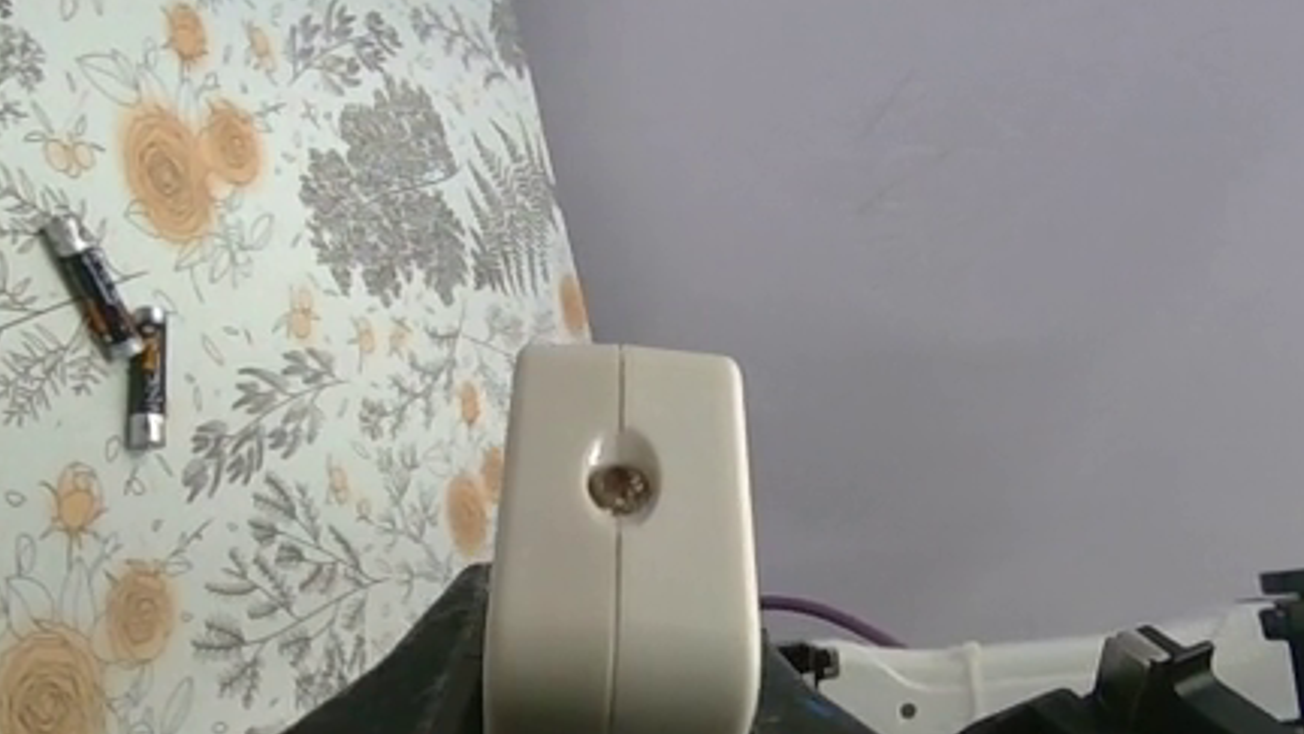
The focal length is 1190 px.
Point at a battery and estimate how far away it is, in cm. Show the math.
Location: (76, 252)
Opposite edges: (58, 218), (127, 355)
Span in the image = √((127 - 58)² + (355 - 218)²) = 153 px
Actual span ≈ 4.2 cm
Depth = focal length × actual span / span in the image = 1190 × 4.2 / 153 = 32.7 cm
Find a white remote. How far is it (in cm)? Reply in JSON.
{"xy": [620, 659], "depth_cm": 8.0}
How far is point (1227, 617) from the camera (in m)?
0.50
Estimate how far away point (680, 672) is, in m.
0.08
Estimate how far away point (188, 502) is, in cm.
36.7
